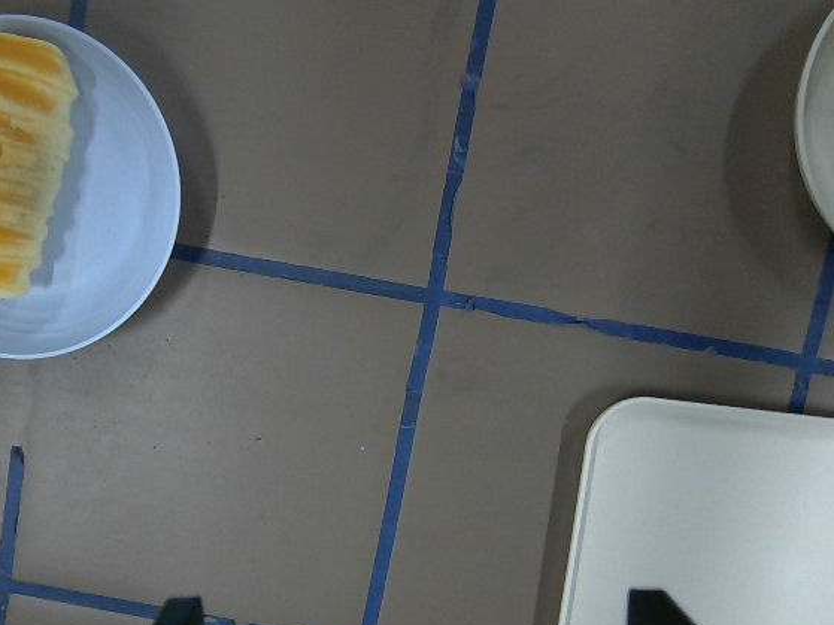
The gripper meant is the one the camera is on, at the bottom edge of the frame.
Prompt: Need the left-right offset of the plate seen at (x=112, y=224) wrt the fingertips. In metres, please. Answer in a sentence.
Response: Taken left-right from the claw, the plate seen at (x=112, y=224) is located 0.165 metres left.

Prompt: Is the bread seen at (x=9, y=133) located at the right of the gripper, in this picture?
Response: No

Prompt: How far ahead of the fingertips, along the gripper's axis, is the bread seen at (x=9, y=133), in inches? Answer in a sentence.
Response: The forward offset of the bread seen at (x=9, y=133) from the gripper's fingertips along the gripper's axis is 9.5 inches.

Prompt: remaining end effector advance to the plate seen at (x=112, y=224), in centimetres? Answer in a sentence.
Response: In the gripper's forward direction, the gap from the tips to the plate seen at (x=112, y=224) measures 28.1 centimetres.

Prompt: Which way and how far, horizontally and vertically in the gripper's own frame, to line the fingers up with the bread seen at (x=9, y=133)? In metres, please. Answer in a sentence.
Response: In the tool frame, pointing the fingers straight at the bread seen at (x=9, y=133) calls for a shift of 0.207 metres left and 0.157 metres up.

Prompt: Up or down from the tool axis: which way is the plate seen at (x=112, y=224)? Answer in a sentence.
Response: For pointing at the plate seen at (x=112, y=224), the required vertical shift in the gripper's frame is up.

